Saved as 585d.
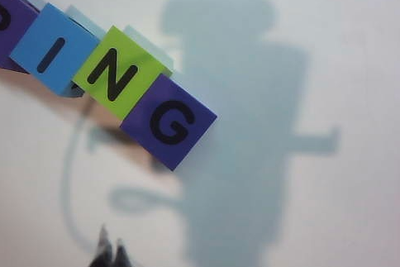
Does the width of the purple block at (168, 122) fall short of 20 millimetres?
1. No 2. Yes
1.
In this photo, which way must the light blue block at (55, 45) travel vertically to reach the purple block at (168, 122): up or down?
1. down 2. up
1.
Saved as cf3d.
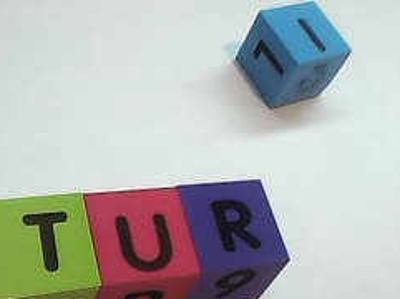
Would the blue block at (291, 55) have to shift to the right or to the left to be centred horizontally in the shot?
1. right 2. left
2.
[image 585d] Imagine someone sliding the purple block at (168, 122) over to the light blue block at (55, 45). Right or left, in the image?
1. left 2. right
1.
